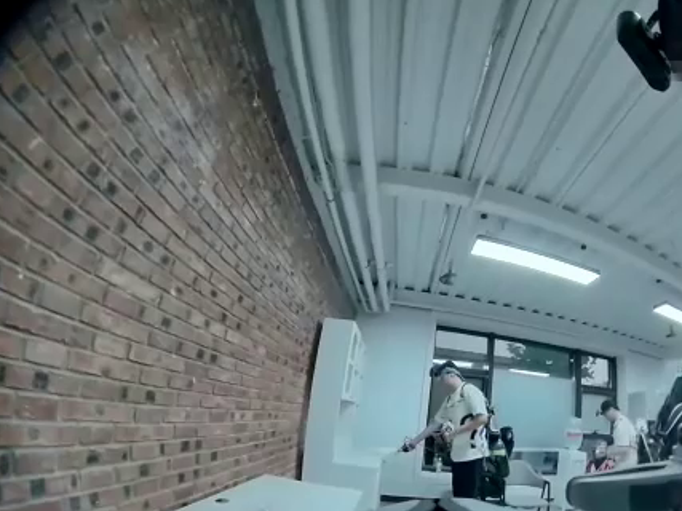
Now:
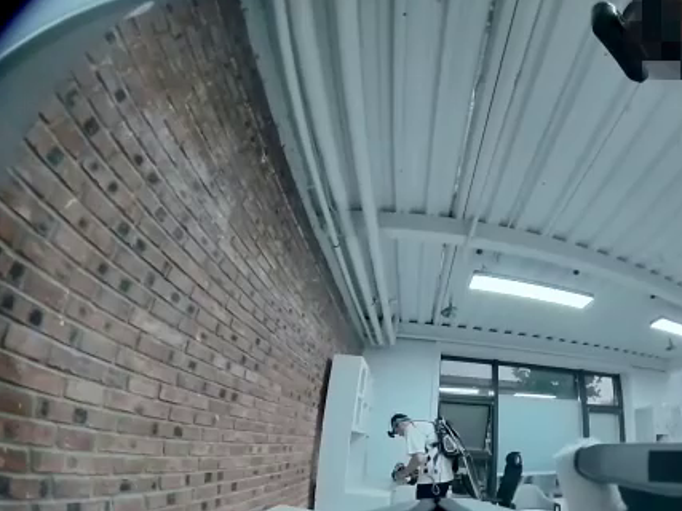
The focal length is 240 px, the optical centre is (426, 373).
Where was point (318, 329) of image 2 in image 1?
[308, 290]
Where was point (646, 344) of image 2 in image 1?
[646, 328]
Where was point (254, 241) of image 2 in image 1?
[240, 189]
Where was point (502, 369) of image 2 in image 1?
[498, 343]
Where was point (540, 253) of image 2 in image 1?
[548, 222]
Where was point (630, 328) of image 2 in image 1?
[632, 310]
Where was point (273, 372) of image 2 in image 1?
[257, 333]
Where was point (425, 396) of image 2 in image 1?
[419, 367]
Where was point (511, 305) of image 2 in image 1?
[513, 277]
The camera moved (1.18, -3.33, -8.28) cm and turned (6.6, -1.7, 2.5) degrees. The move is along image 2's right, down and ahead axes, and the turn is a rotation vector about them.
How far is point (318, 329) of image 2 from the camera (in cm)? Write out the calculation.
Match in image 1: (308, 290)
Lens distortion: too large to triangulate
Depth by eye ≈ 179.7 cm
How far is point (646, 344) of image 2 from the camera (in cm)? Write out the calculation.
Match in image 1: (646, 328)
Lens distortion: too large to triangulate
Depth by eye ≈ 325.4 cm
